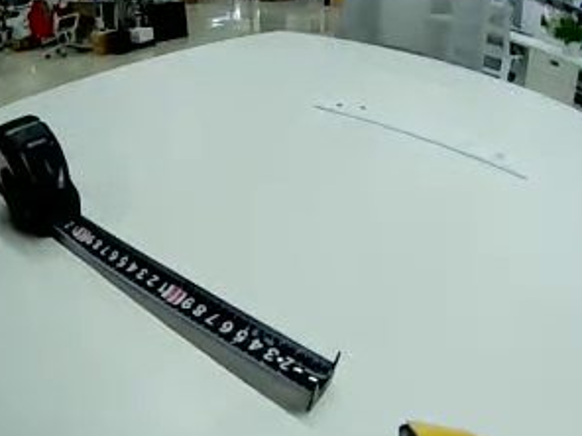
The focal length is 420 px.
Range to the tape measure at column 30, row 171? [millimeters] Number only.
262
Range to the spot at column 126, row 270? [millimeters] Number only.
252
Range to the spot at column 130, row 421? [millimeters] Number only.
174
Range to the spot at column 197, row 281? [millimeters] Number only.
262
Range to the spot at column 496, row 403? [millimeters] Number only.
204
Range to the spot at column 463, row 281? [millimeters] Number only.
289
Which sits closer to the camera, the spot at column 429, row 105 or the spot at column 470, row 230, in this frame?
spot at column 470, row 230
